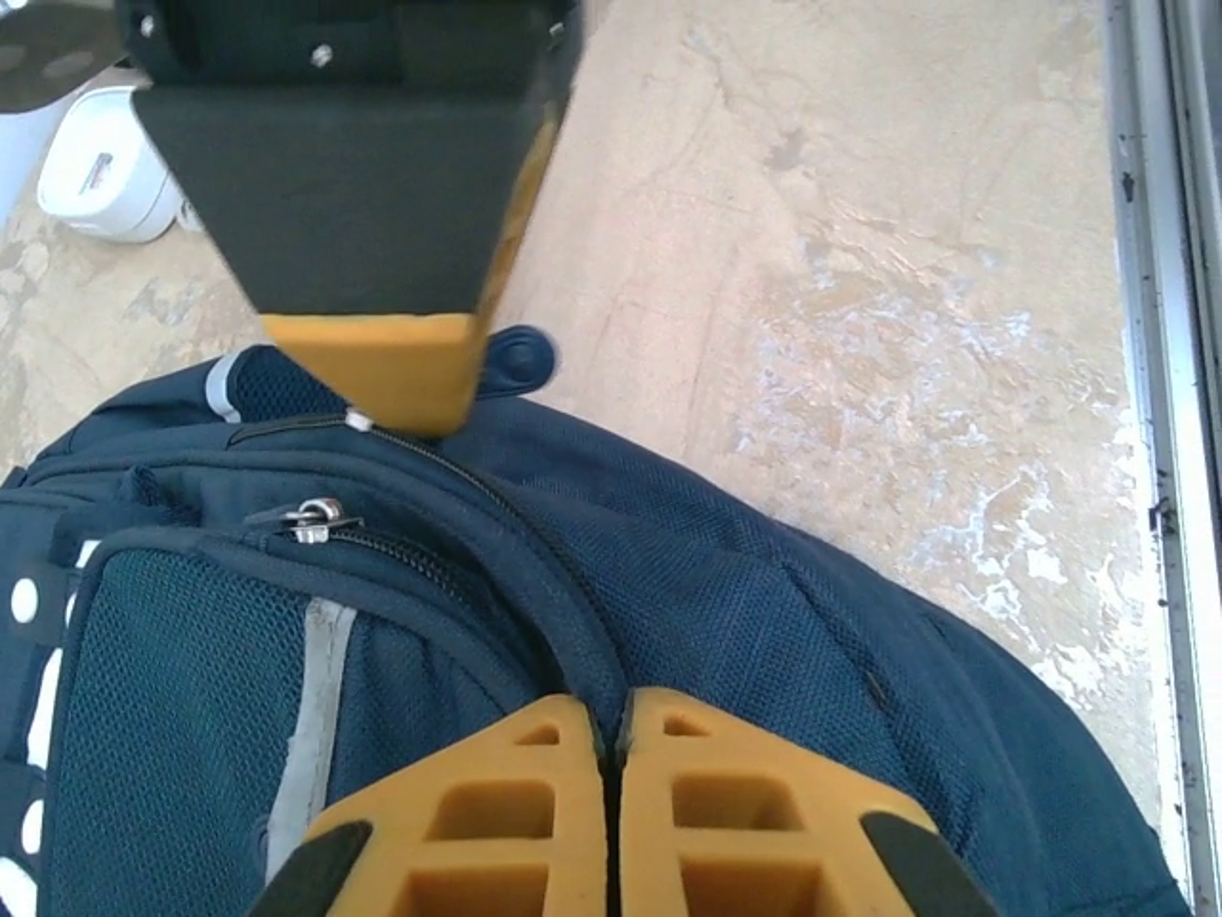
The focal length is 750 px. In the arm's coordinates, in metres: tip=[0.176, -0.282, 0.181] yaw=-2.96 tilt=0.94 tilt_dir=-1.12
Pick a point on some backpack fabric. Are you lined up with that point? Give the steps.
Backpack fabric: at (273, 600)
Spot straight below the gripper: (803, 778)
Offset right in the image ≈ -0.051 m
Offset up in the image ≈ 0.020 m
Image right, in the arm's axes = (cos(yaw), sin(yaw)) = (cos(-2.96), sin(-2.96)) = (-0.984, -0.181)
Image up, in the arm's axes = (-sin(yaw), cos(yaw)) = (0.181, -0.984)
Move = offset right × image right + offset up × image up = -0.051 × (-0.984, -0.181) + 0.020 × (0.181, -0.984) = (0.054, -0.010) m
New position = tip + move = (0.176, -0.282) + (0.054, -0.010) = (0.230, -0.292) m
Length of the move = √(0.054² + (-0.010)²) = 0.055 m
Lined up (within 0.02 m)? 0.055 ≥ 0.02, so no
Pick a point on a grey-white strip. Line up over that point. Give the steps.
Grey-white strip: at (333, 629)
Spot straight below the gripper: (803, 778)
Offset right in the image ≈ -0.043 m
Offset up in the image ≈ 0.016 m
Image right, in the arm's axes = (cos(yaw), sin(yaw)) = (cos(-2.96), sin(-2.96)) = (-0.984, -0.181)
Image up, in the arm's axes = (-sin(yaw), cos(yaw)) = (0.181, -0.984)
Move = offset right × image right + offset up × image up = -0.043 × (-0.984, -0.181) + 0.016 × (0.181, -0.984) = (0.045, -0.008) m
New position = tip + move = (0.176, -0.282) + (0.045, -0.008) = (0.221, -0.290) m
Length of the move = √(0.045² + (-0.008)²) = 0.046 m
Lined up to begin with (within 0.02 m)? 0.046 ≥ 0.02, so no
